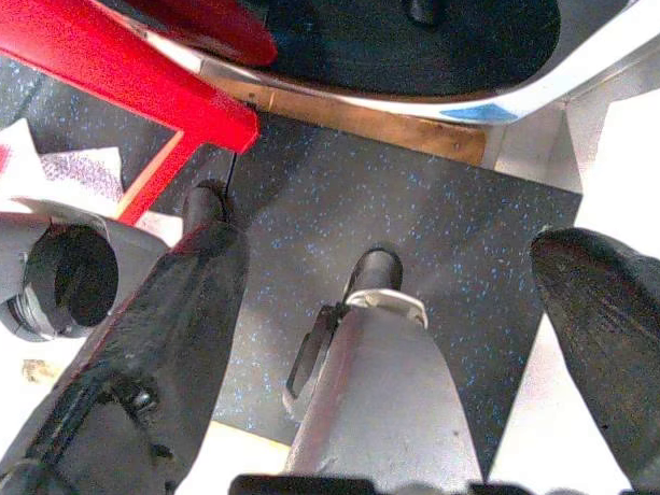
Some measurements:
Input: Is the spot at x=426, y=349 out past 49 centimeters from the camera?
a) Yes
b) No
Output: b
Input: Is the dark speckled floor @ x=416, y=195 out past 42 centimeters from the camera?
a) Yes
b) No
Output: a
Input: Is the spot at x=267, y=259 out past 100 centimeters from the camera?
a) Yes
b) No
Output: b
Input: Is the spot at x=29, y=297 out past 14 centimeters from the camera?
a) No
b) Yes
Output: b
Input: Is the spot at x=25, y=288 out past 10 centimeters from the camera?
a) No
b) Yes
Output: b
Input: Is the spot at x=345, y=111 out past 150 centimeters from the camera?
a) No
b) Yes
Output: a
